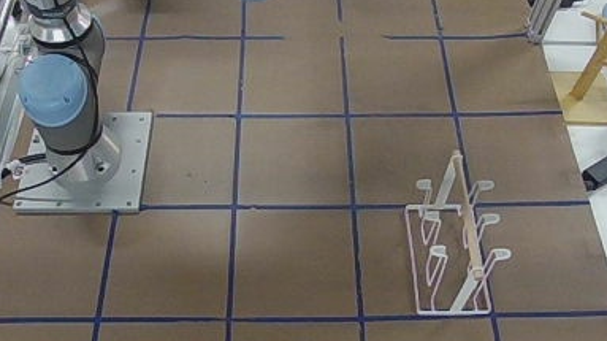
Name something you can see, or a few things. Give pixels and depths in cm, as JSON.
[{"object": "wooden mug tree stand", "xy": [588, 100], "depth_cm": 139.4}, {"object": "white wire cup rack", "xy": [450, 265], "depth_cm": 111.1}]
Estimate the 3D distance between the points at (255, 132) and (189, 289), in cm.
39.0
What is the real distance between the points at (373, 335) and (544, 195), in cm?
46.9
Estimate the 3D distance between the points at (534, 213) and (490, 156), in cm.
15.6
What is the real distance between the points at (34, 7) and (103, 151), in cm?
28.2
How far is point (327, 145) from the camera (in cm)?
125.5
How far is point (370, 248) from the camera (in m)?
1.131
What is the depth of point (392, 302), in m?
1.078
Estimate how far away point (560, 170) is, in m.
1.218
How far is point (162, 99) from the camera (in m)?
1.315
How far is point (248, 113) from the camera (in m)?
1.300
